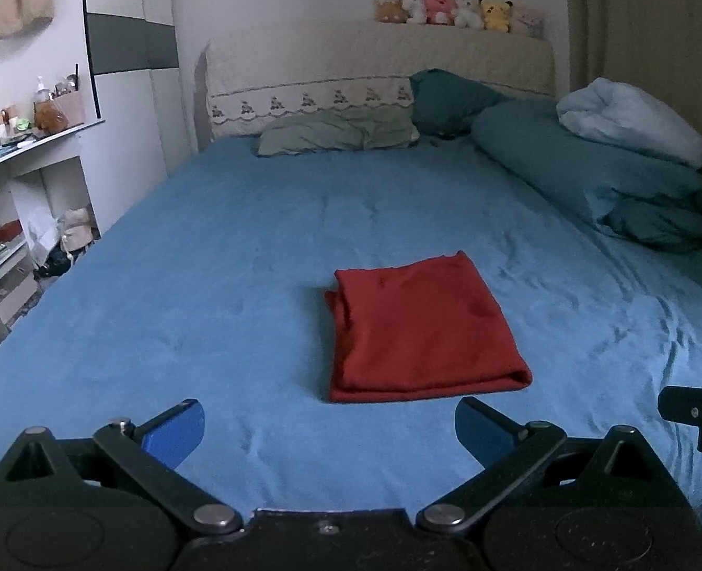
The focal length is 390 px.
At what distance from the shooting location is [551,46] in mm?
1597

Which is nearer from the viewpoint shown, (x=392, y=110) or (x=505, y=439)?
(x=505, y=439)

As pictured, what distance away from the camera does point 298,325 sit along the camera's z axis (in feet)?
1.723

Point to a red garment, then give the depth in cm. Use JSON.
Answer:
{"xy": [417, 330], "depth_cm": 44.9}

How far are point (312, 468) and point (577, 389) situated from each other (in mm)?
308

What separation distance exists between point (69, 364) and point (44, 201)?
1.034 meters

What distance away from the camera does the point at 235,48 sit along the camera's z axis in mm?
1702

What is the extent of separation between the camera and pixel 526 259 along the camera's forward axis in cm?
66.8

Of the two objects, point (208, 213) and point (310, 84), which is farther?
point (310, 84)

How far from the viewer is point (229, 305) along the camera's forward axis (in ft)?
1.924

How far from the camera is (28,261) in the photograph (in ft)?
3.522

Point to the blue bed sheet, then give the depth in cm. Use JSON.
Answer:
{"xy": [229, 275], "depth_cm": 67.2}

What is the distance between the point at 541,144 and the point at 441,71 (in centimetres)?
96.4

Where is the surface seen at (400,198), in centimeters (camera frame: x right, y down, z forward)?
(12.7, -22.2, 97.6)

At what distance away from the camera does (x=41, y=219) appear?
3.543ft

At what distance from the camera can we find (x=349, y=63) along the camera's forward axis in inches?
68.00

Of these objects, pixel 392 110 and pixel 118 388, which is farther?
pixel 392 110

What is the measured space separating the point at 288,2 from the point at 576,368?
2.071 metres

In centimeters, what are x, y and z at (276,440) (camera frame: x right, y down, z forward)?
(-7.3, 15.1, 35.7)

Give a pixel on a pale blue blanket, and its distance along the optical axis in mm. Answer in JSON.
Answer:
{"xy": [631, 126], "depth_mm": 689}
